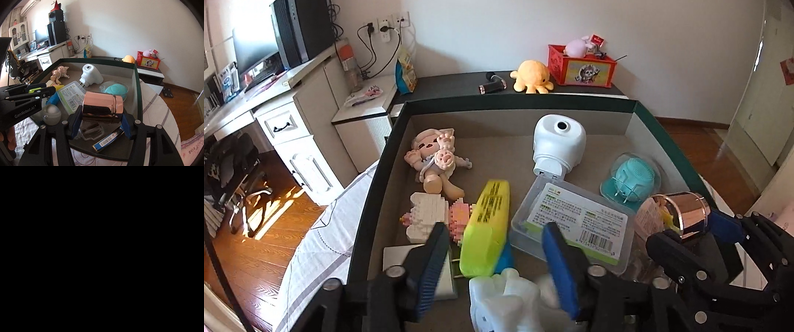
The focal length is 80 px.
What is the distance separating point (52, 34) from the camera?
2.525ft

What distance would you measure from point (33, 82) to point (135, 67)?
304 mm

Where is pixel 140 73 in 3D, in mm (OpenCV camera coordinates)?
(492, -170, 862)

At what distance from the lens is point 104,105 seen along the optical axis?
0.10m

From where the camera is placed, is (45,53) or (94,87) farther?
(45,53)

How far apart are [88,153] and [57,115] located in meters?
0.09

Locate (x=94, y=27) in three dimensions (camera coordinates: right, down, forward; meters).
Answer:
(-0.094, -0.900, 0.926)

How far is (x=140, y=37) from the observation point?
2.864 ft

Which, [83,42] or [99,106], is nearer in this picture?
[99,106]

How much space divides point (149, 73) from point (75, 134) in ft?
3.39

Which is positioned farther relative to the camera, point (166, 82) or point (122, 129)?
point (166, 82)

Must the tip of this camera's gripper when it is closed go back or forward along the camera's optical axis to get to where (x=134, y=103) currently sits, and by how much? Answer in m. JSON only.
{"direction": "forward", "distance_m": 0.027}

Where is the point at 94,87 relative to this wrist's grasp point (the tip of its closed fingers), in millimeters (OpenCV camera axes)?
(-17, -37, 93)

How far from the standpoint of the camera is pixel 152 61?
874mm

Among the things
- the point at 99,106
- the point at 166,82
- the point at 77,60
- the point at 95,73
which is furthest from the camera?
the point at 166,82

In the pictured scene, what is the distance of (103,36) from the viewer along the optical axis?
1.00 meters

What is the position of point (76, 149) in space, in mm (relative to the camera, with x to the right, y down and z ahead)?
(-30, 78, 73)

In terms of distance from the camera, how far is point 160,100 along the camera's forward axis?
0.18m

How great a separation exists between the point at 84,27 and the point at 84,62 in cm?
110.9

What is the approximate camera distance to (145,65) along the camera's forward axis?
37.10 inches

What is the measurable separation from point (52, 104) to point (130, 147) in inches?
7.21

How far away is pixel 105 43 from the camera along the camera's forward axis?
1.08 metres

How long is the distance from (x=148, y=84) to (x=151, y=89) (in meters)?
0.85

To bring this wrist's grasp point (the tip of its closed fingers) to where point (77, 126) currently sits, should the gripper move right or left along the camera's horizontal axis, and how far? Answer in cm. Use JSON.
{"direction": "left", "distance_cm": 2.8}

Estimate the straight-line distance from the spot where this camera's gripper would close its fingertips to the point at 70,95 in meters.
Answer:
0.07

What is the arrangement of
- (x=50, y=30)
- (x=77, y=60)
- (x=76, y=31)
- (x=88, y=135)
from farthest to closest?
(x=76, y=31) → (x=50, y=30) → (x=77, y=60) → (x=88, y=135)

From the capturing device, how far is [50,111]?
0.12m
